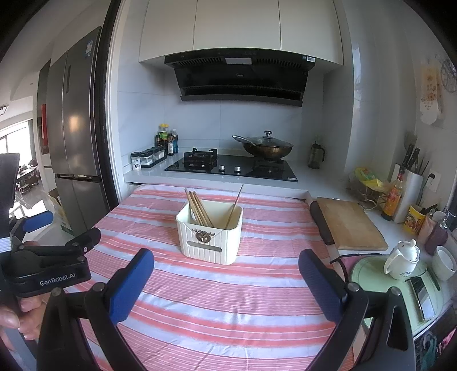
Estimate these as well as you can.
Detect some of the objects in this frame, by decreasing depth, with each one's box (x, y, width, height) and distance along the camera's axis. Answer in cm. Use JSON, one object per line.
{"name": "black gas stove", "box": [165, 148, 133, 34], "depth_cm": 109.1}
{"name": "black range hood", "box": [165, 48, 150, 58], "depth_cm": 91.4}
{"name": "wooden cutting board", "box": [317, 197, 71, 54], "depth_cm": 47.4}
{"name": "white plastic basket", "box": [176, 200, 67, 65], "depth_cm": 43.0}

